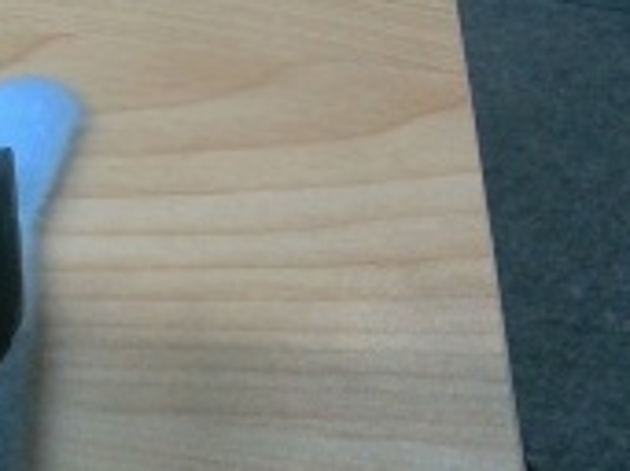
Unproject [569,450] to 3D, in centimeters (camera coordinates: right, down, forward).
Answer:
(20.9, 17.7, 70.1)

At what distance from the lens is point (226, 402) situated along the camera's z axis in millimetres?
126

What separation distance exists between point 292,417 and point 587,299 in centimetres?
72.2

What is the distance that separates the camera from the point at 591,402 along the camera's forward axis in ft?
2.405

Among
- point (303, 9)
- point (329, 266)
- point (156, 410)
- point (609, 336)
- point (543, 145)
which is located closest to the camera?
point (156, 410)

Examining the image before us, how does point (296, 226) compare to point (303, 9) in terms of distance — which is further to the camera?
point (303, 9)

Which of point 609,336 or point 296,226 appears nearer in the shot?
point 296,226

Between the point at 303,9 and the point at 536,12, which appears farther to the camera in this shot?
the point at 536,12

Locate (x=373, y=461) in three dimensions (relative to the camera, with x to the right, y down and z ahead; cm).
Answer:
(0.8, 3.4, 12.4)

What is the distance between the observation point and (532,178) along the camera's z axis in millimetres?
883

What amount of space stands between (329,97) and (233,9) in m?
0.036

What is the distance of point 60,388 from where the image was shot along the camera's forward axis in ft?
0.407

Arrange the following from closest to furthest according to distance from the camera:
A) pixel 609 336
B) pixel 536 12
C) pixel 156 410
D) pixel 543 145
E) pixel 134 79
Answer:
pixel 156 410, pixel 134 79, pixel 609 336, pixel 543 145, pixel 536 12

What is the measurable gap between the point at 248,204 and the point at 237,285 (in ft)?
0.059

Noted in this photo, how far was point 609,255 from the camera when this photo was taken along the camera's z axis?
2.743 ft

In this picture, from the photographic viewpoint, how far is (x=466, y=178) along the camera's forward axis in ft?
0.527

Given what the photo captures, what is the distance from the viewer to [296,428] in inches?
4.95

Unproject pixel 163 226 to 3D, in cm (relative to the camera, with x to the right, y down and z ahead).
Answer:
(-2.8, -0.2, 14.4)

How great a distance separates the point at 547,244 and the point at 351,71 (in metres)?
0.696

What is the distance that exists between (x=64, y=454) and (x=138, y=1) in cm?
10.8

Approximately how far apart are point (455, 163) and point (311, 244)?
0.121 ft

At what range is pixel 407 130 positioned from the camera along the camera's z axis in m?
0.167

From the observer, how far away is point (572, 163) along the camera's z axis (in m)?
0.907
